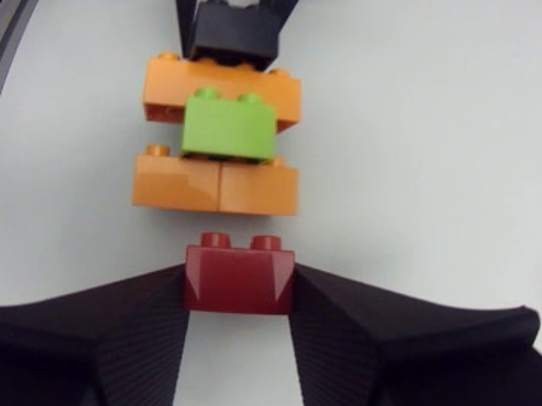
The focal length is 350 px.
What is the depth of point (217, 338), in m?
0.140
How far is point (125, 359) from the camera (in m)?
0.049
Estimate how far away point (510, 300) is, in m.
0.130
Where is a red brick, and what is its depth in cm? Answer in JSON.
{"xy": [240, 272], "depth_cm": 10.4}
